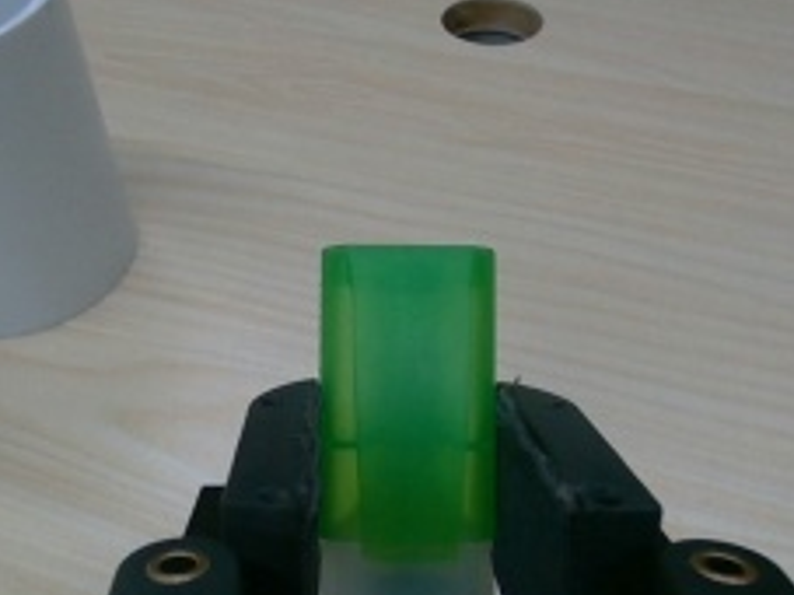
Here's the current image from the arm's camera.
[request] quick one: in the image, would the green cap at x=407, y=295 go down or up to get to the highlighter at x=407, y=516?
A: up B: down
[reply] B: down
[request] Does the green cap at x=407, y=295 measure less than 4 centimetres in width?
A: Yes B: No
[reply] A: Yes
